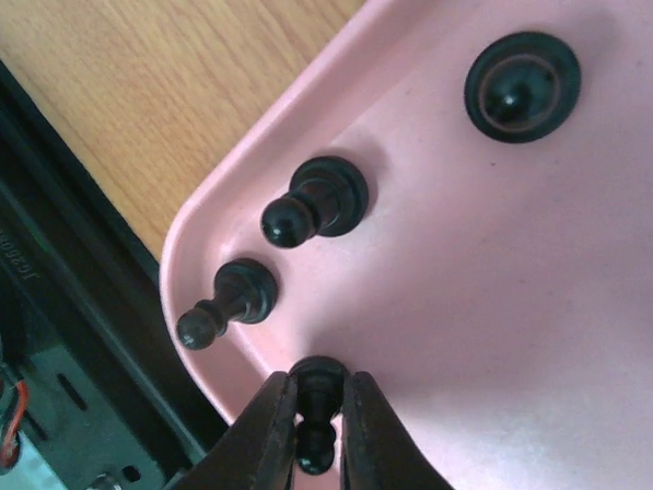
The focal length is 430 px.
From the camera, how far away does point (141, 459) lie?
0.462ft

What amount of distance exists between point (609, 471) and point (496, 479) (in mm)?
22

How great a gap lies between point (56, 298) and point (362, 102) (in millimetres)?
123

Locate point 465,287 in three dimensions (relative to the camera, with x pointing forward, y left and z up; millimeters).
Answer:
(81, -26, -8)

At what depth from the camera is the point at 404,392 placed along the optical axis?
3.73 inches

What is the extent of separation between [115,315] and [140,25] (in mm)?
92

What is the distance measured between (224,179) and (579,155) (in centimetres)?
6.0

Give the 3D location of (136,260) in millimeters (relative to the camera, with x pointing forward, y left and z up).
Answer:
(132, 59, -5)

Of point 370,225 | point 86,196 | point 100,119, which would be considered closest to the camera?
point 370,225

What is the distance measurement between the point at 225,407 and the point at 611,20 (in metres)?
0.104

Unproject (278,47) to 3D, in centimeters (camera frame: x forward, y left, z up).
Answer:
(8.2, 0.9, 3.8)

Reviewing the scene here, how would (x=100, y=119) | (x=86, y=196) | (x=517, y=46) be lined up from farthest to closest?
(x=86, y=196) > (x=100, y=119) > (x=517, y=46)

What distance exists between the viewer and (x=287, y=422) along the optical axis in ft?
0.238

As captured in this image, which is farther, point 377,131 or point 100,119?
point 100,119

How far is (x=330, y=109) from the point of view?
0.253 feet

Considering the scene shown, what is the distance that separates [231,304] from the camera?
90 mm

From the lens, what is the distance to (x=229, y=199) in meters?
0.089

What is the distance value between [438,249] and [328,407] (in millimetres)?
41

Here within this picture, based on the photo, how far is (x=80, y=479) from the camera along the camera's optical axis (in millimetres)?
164

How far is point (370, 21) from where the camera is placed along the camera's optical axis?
0.061 metres

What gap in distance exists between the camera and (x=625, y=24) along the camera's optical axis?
2.32 inches

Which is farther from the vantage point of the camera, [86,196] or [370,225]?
[86,196]

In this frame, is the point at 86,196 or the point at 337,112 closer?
the point at 337,112
